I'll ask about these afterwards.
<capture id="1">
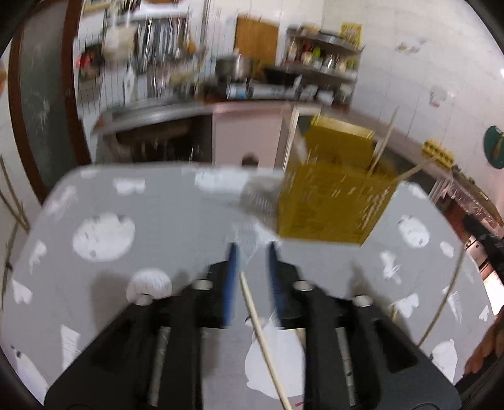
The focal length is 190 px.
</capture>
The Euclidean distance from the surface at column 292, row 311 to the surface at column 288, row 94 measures fifty-four inches.
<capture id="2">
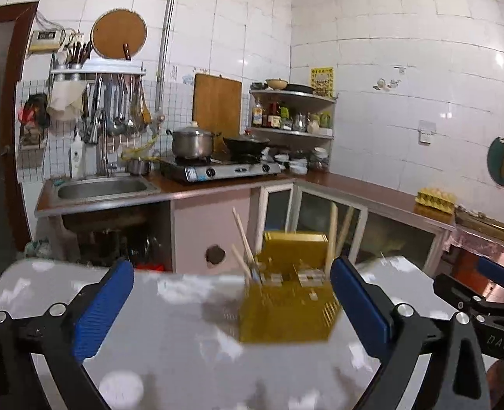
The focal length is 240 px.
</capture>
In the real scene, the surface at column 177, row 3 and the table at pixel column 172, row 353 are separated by seventy-six inches, point to point.
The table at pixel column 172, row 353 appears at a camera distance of twelve inches.
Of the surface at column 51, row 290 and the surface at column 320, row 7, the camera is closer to the surface at column 51, row 290.
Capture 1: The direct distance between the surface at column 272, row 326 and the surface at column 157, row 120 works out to thirty-eight inches.
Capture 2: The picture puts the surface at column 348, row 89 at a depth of seventy inches.
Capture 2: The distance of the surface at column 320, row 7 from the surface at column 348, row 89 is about thirty-seven inches.
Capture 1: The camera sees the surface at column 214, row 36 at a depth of forty-one inches.
